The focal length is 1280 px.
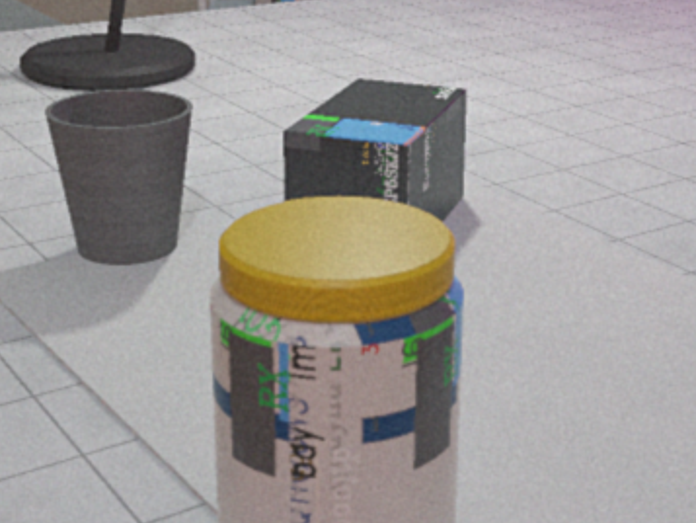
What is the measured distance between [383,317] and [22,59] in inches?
30.05

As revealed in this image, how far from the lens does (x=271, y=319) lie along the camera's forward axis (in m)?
0.40

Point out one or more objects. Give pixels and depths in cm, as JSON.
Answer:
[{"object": "cup", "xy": [121, 170], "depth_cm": 67.3}, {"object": "box", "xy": [381, 147], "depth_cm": 67.6}, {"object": "jar", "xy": [336, 397], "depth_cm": 39.6}]

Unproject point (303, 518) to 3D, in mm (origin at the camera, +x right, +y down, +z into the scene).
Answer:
(-14, 82, 414)

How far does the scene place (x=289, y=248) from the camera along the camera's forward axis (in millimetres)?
409

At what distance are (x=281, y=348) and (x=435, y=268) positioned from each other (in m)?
0.05

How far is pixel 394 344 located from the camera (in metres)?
0.39

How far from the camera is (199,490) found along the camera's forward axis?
1.632ft

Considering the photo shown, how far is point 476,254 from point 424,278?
0.32m

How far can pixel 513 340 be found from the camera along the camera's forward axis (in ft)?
2.02

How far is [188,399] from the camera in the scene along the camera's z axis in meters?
0.56

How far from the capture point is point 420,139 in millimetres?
689

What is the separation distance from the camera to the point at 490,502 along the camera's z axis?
1.600 feet

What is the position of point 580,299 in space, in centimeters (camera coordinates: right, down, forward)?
(12.1, 2.0, 65.9)
